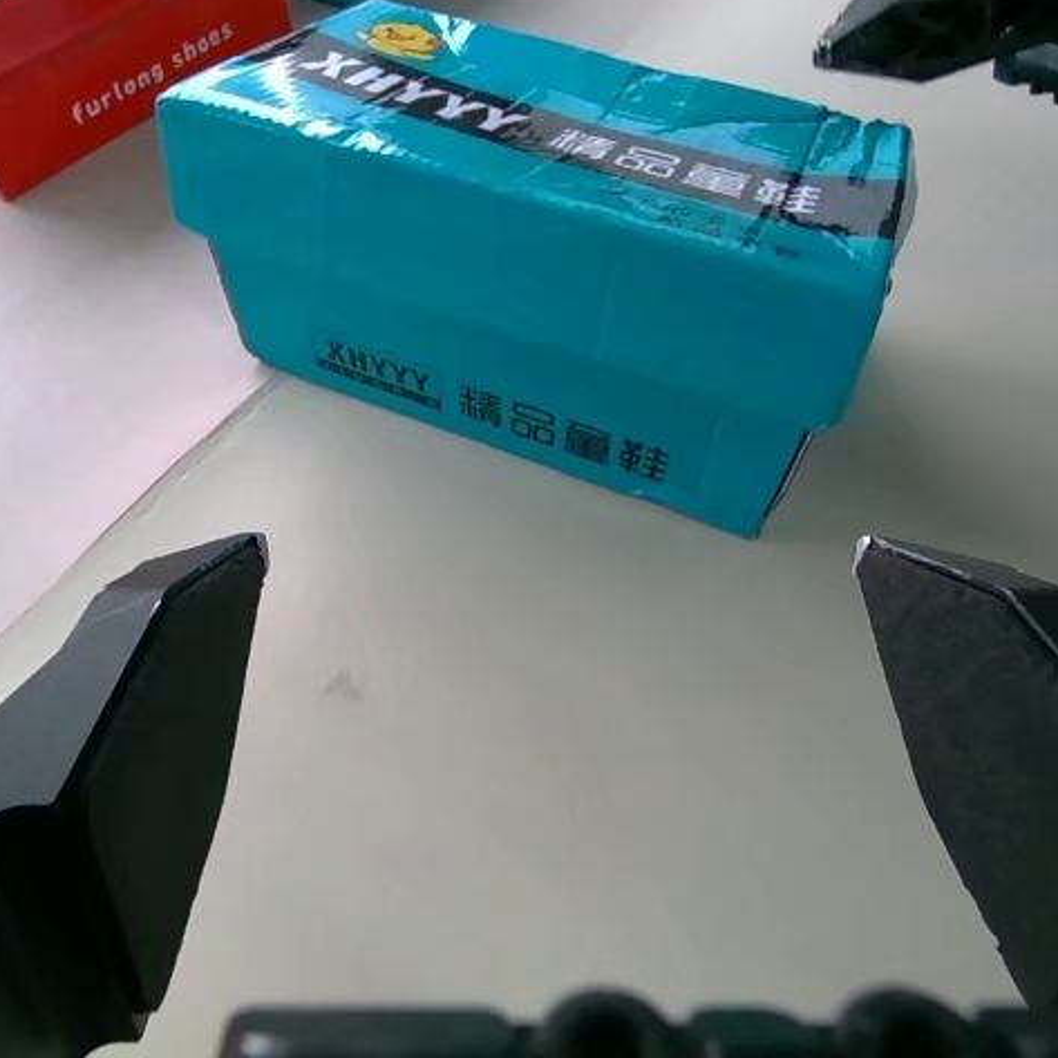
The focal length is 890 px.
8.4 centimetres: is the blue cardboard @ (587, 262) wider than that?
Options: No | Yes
Yes
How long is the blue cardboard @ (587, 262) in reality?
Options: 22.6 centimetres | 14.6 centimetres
22.6 centimetres
